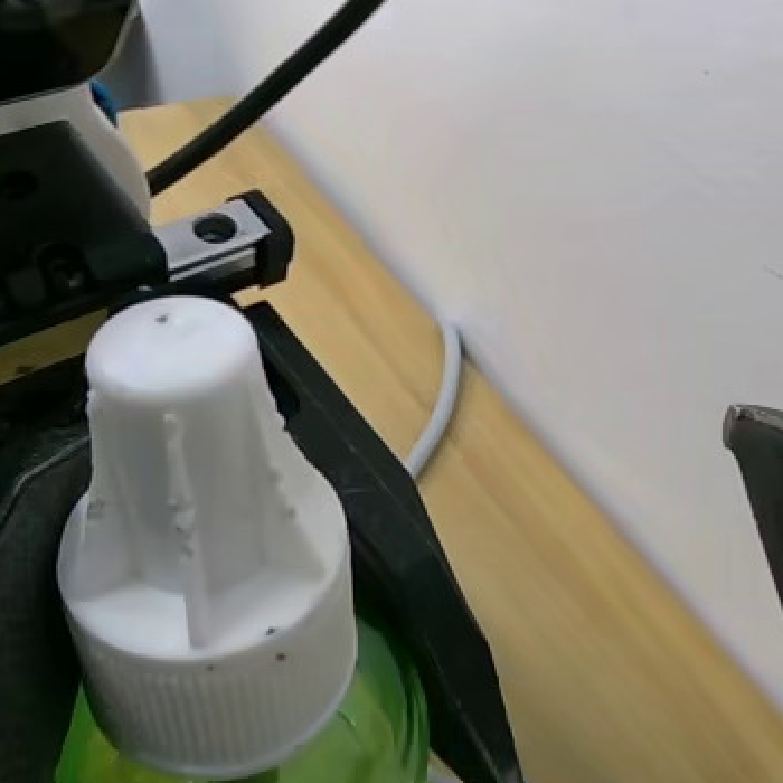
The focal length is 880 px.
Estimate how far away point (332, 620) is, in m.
0.075
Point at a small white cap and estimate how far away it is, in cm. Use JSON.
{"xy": [204, 562], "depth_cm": 7.3}
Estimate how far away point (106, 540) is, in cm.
7.5
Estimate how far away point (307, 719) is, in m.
0.076
